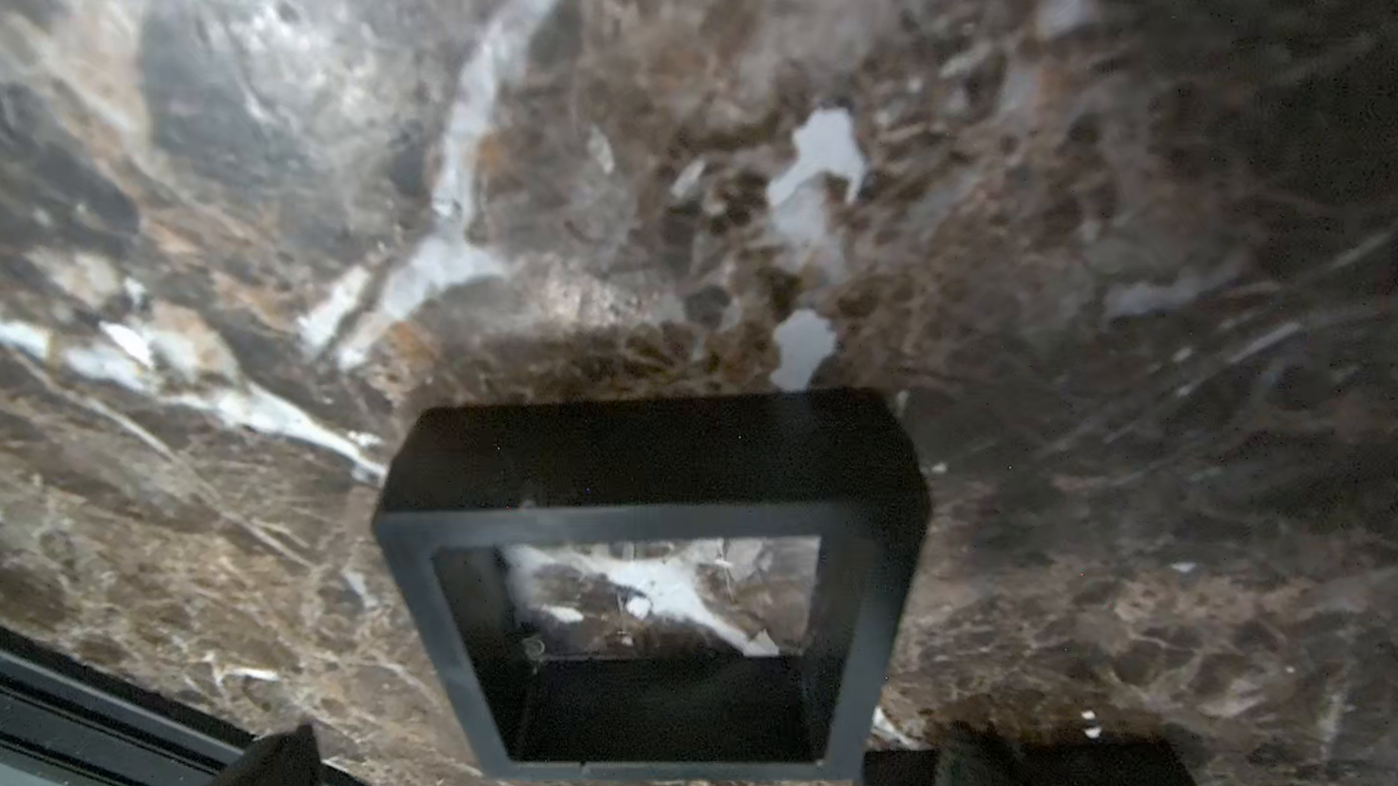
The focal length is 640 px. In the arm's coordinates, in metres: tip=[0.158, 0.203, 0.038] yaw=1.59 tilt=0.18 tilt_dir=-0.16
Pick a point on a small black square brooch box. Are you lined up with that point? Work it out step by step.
Small black square brooch box: at (651, 470)
Going straight down, the gripper lands at: (631, 586)
Gap right in the image ≈ 0.003 m
Gap up in the image ≈ 0.041 m
Image right, in the arm's axes = (cos(yaw), sin(yaw)) = (cos(1.59), sin(1.59)) = (-0.019, 1.000)
Image up, in the arm's axes = (-sin(yaw), cos(yaw)) = (-1.000, -0.019)
Move = gap right × image right + gap up × image up = 0.003 × (-0.019, 1.000) + 0.041 × (-1.000, -0.019) = (-0.041, 0.002) m
New position = tip + move = (0.158, 0.203) + (-0.041, 0.002) = (0.117, 0.205) m
Distance to move = √((-0.041)² + 0.002²) = 0.041 m
Lined up (within 0.02 m)? 0.041 ≥ 0.02, so no
